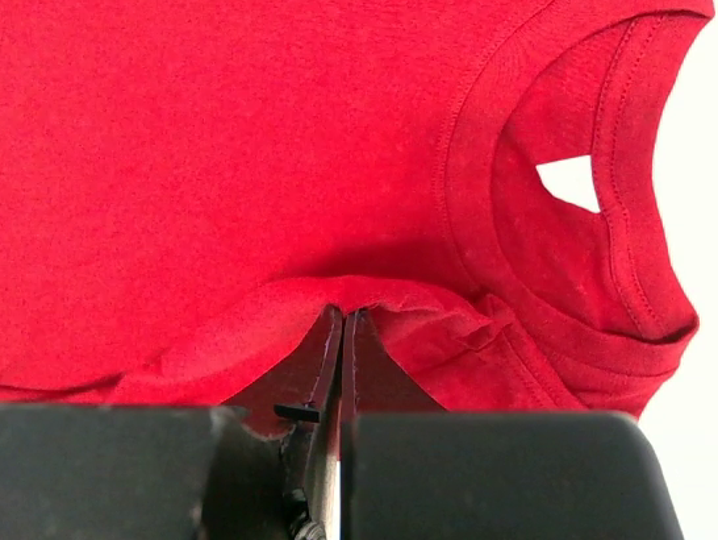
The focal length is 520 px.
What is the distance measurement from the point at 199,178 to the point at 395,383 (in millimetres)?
188

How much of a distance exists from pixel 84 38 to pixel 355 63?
0.123m

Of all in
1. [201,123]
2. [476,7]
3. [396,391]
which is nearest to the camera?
[396,391]

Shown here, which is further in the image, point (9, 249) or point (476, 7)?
point (9, 249)

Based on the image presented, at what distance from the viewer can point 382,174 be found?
0.233 meters

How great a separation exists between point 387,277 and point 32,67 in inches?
7.54

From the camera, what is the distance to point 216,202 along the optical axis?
0.249 meters

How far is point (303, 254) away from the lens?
0.831 ft

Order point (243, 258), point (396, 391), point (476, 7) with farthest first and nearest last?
point (243, 258)
point (476, 7)
point (396, 391)

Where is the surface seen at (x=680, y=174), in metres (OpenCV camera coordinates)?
(0.139, -0.041, 0.218)

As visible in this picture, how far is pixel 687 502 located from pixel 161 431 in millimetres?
338

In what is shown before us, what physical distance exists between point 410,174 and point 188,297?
13.3 cm

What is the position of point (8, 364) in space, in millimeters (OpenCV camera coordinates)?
(-209, 56, 309)

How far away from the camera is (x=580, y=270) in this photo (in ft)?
0.781

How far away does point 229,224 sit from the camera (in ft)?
0.828

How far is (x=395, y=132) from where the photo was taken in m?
0.225

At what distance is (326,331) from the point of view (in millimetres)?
121

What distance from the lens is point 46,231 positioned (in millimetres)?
268

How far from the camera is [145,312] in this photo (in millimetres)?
279

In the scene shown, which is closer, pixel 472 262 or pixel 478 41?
pixel 478 41

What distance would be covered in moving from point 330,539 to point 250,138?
0.190m

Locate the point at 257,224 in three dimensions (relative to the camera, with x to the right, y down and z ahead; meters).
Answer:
(-0.049, -0.022, 0.251)
